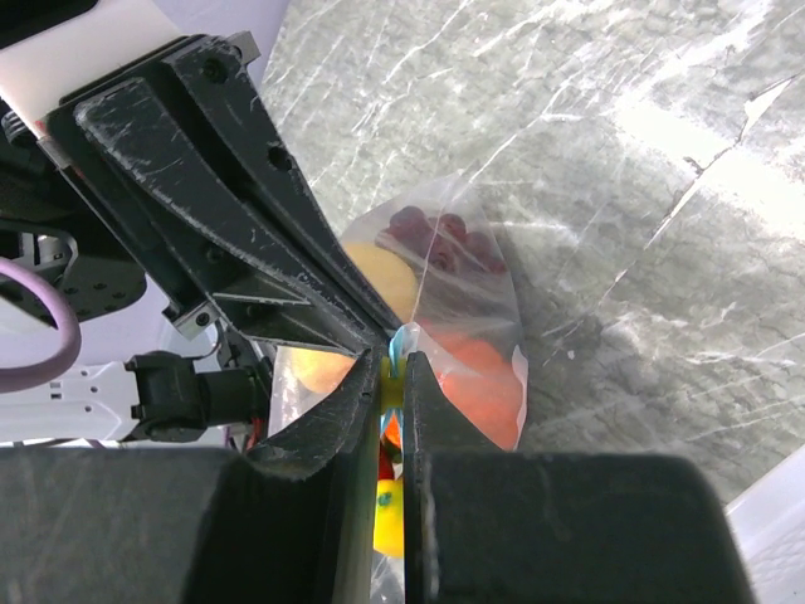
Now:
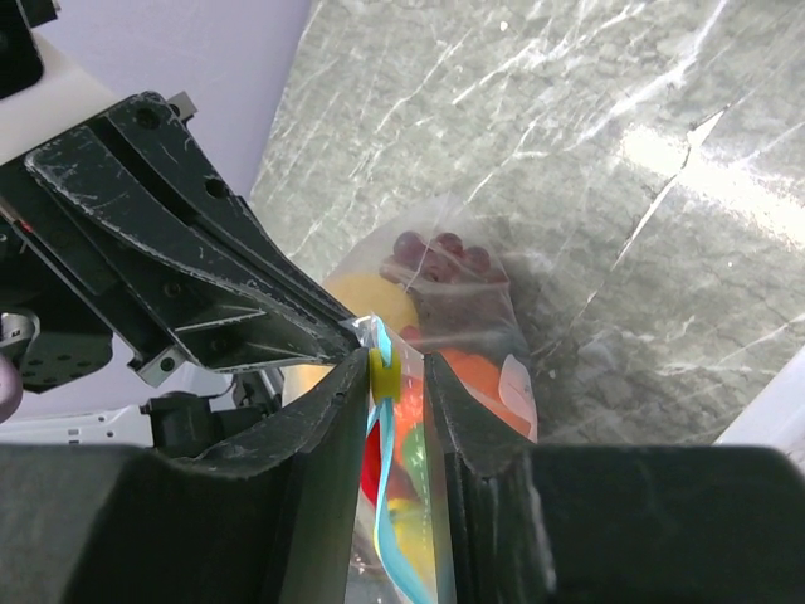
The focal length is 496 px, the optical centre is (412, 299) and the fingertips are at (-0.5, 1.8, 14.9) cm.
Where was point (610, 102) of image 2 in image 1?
[658, 63]
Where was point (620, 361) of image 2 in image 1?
[648, 346]
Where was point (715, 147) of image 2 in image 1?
[776, 121]
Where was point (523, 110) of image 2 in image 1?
[556, 67]
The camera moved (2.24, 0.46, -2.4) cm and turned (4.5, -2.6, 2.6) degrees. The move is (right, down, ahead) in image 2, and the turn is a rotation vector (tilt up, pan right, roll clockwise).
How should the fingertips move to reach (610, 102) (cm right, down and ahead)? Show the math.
Same point in image 1: (658, 63)
Lens distortion: small
With the camera's turn undone = (658, 63) rotated by (-4.5, 2.6, -2.6) degrees = (667, 93)
Parallax in x = 667 − 610 = 57 px
Pixels from centre = 667 − 412 = 255 px
Depth = (focal length × move right − pixels from centre × move ahead) ÷ parallax = (496 × 2.24 − 255 × (-2.4)) ÷ 57 = (1111.04 − (-612)) ÷ 57 = 1723.04 ÷ 57 = 30.2 cm
Right of the camera ≈ 12.2 cm
Down from the camera ≈ -12.1 cm
From the fingertips = (right, down, depth) − fingertips = (12.2, -12.1, 30.2) − (-0.5, 1.8, 14.9) = (12.7, -13.9, 15.3) cm
Between the fingers? no
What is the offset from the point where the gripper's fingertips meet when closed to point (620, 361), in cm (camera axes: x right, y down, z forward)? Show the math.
Same point in image 1: (648, 346)
Lens distortion: small
With the camera's turn undone = (648, 346) rotated by (-4.5, 2.6, -2.6) degrees = (682, 376)
Parallax in x = 682 − 620 = 62 px
Pixels from centre = 682 − 412 = 270 px
Depth = (focal length × move right − pixels from centre × move ahead) ÷ parallax = (496 × 2.24 − 270 × (-2.4)) ÷ 62 = (1111.04 − (-648)) ÷ 62 = 1759.04 ÷ 62 = 28.4 cm
Right of the camera = (x − centre x) × depth ÷ focal length = (620 − 412) × 28.4 ÷ 496 = 11.9 cm
Down from the camera = (y − centre y) × depth ÷ focal length = (361 − 299) × 28.4 ÷ 496 = 3.5 cm
From the fingertips = (right, down, depth) − fingertips = (11.9, 3.5, 28.4) − (-0.5, 1.8, 14.9) = (12.4, 1.7, 13.5) cm
Between the fingers? no
